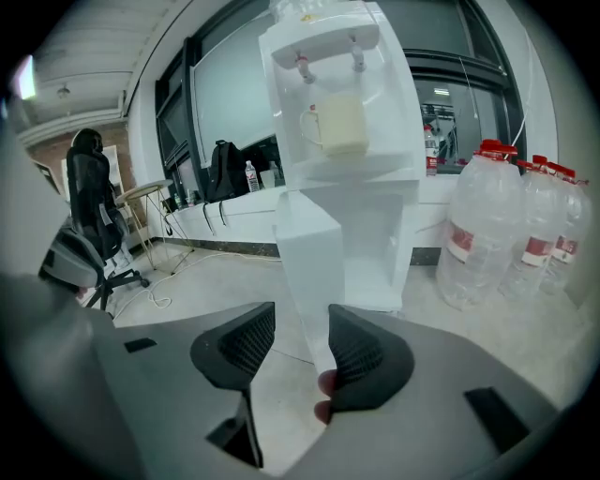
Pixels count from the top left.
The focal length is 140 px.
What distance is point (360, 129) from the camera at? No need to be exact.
The camera sees point (360, 129) at a depth of 18 cm.
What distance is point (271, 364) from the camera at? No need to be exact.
The camera sees point (271, 364) at a depth of 30 cm.
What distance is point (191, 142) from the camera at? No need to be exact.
The camera sees point (191, 142) at a depth of 109 cm.
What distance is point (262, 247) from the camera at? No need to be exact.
The camera sees point (262, 247) at a depth of 85 cm.
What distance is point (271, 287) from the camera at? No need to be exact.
The camera sees point (271, 287) at a depth of 60 cm.
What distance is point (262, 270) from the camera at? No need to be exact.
The camera sees point (262, 270) at a depth of 74 cm.
